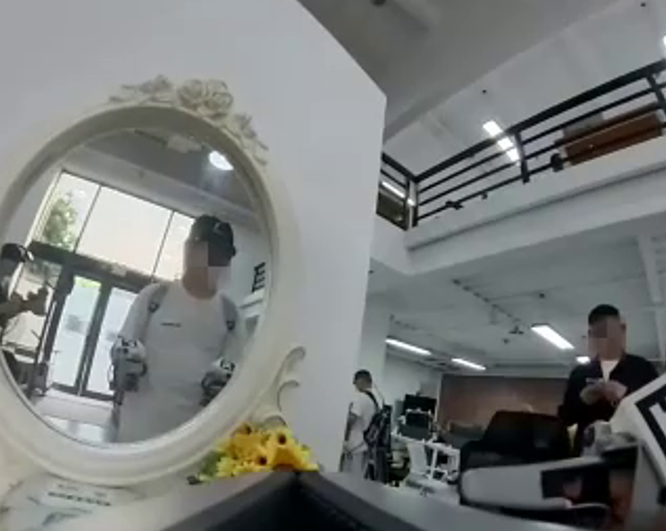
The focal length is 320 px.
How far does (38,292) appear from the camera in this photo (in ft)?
1.17

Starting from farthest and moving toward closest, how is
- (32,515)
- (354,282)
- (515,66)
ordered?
1. (515,66)
2. (354,282)
3. (32,515)

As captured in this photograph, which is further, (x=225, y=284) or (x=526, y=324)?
(x=526, y=324)

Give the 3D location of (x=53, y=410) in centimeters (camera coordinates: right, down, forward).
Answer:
(-40.2, 19.7, 32.2)

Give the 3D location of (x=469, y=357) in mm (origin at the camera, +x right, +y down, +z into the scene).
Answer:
(2625, 1680, 5707)

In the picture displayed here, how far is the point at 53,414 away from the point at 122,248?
0.929 ft

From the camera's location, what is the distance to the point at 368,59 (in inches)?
169.04

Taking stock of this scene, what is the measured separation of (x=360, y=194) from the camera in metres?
0.81

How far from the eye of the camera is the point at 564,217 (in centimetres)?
217.1

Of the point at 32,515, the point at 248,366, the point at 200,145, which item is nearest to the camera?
the point at 32,515

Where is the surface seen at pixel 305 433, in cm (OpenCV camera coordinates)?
(-4.8, 32.8, 56.3)

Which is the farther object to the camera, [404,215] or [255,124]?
[404,215]

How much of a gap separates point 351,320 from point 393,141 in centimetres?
482.5

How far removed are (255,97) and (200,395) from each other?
2.034 feet

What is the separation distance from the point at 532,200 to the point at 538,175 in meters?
0.51

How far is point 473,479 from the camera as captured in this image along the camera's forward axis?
7.62 inches

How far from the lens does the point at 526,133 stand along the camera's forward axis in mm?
2951

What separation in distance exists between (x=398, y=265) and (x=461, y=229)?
2.187ft

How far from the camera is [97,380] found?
0.38 metres

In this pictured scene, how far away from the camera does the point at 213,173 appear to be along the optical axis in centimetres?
57.6

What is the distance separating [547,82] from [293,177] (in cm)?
486.0

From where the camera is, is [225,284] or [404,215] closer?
[225,284]

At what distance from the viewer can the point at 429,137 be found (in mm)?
4926
